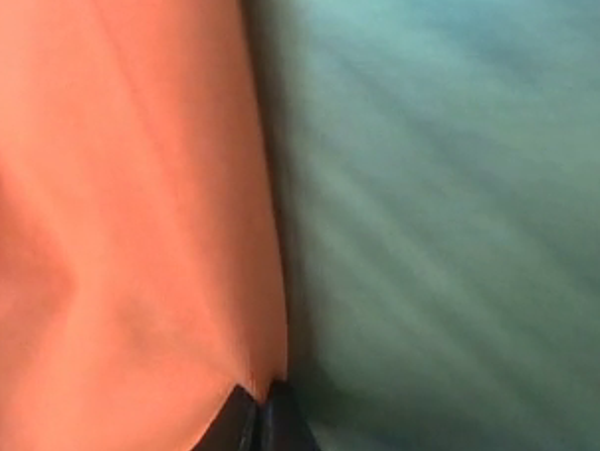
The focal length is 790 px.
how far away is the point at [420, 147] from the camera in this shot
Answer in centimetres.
11.0

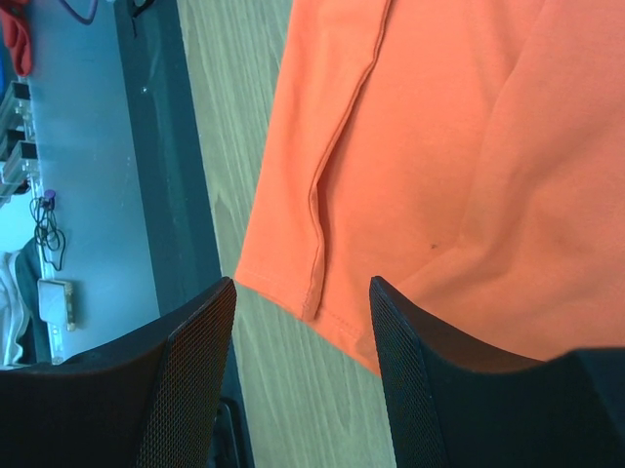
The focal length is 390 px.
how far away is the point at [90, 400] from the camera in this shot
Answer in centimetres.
5.6

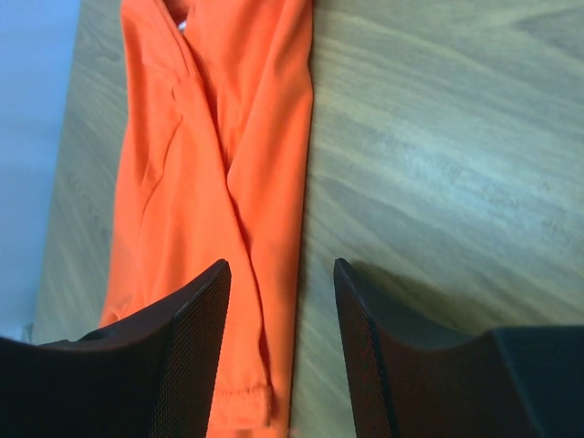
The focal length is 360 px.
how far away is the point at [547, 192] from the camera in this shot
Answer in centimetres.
10.2

